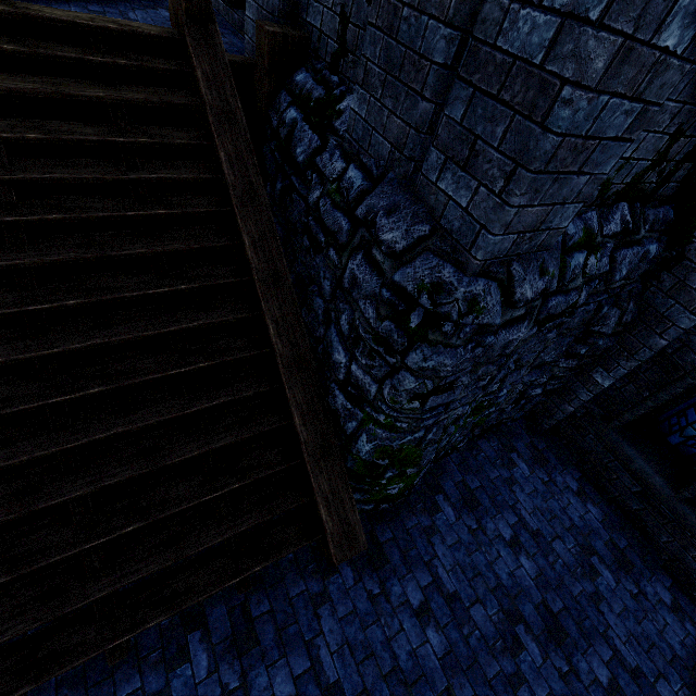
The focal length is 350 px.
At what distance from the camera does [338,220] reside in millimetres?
3043

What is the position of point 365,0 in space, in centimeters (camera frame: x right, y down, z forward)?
(15, -295, 295)

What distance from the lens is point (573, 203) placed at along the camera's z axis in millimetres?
2236

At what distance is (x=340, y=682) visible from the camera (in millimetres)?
3195

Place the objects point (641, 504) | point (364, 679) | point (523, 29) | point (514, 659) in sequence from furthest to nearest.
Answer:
point (641, 504) → point (514, 659) → point (364, 679) → point (523, 29)

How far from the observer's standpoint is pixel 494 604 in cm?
389

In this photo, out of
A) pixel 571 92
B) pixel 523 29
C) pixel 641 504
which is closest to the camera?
pixel 571 92

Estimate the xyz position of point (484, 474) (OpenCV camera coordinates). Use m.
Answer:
(1.92, 1.78, 4.89)

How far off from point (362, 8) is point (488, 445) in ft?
17.4

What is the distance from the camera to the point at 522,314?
2779 mm

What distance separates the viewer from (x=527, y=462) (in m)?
5.18

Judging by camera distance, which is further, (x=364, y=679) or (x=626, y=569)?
(x=626, y=569)

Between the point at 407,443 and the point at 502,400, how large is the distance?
68.0 inches

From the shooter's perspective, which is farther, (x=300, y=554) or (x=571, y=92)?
(x=300, y=554)

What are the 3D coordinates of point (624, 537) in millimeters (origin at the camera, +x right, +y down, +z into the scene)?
(3787, 2597, 4762)

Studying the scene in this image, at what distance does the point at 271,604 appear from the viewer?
135 inches

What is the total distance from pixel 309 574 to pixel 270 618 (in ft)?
1.67

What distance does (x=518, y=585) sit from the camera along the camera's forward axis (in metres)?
4.06

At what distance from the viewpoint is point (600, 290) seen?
11.5 feet

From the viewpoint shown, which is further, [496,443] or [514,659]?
[496,443]

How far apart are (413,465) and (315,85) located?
411 cm

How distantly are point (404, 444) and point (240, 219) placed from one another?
278 cm

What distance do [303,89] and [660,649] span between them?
7.36m
